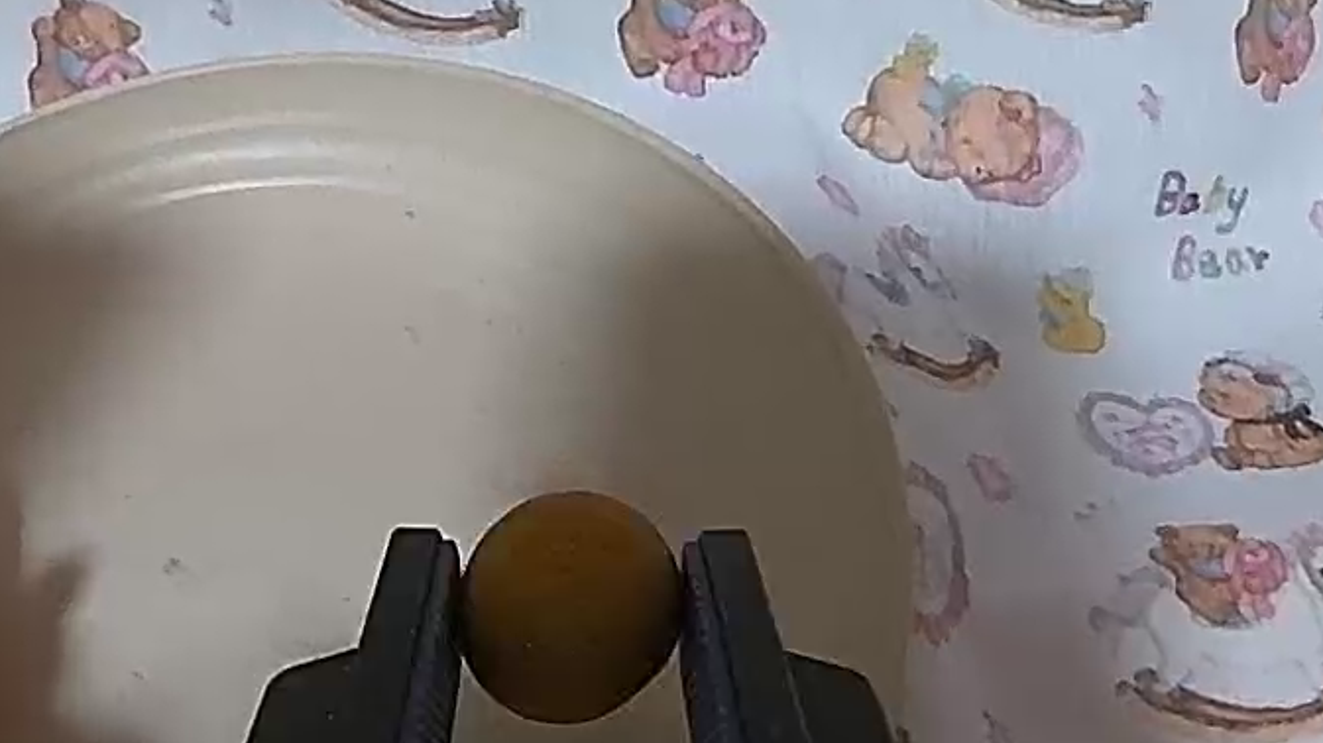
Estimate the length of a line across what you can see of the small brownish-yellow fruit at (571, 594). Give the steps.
True size ≈ 2.3 cm
Opposite edges: (571, 492), (571, 722)
Apparent size = 722 − 492 = 230 px
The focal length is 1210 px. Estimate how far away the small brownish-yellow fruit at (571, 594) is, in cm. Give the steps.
Depth = focal length × true size / apparent size = 1210 × 2.3 / 230 = 12.1 cm
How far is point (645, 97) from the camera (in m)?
0.253
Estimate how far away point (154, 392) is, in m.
0.190
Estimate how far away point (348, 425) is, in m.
0.184
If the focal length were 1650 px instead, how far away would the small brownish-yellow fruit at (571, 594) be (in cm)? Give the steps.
Depth = focal length × true size / apparent size = 1650 × 2.3 / 230 = 16.5 cm
